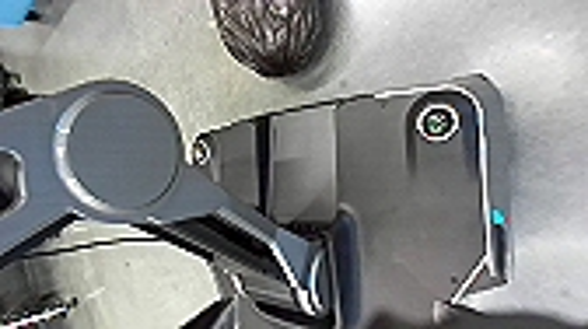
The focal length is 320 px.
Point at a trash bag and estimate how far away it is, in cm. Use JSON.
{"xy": [271, 29], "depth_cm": 74.3}
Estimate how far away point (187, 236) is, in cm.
36.0
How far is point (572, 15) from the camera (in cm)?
57.1
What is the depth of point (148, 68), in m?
1.340
